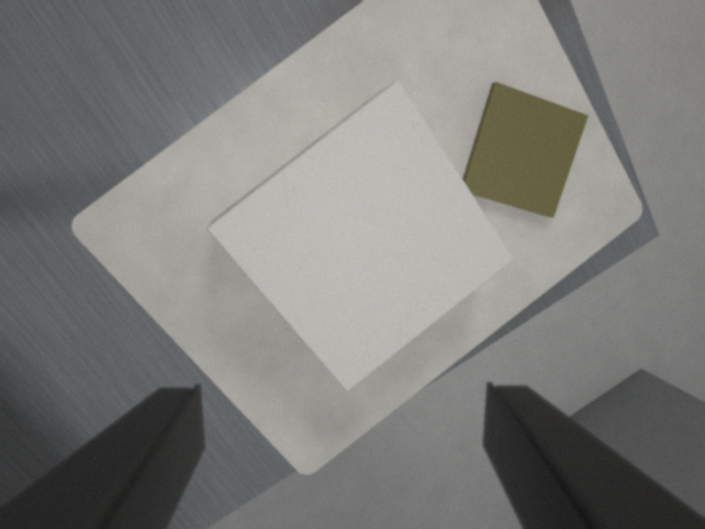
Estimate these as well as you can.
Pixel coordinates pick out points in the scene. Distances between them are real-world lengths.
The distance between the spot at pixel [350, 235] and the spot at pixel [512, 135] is 0.176m.
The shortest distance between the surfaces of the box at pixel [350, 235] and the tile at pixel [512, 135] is 0.011m.
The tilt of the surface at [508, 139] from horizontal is 0°.
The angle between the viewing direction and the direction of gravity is 16°.
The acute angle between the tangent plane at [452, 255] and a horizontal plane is 0°.
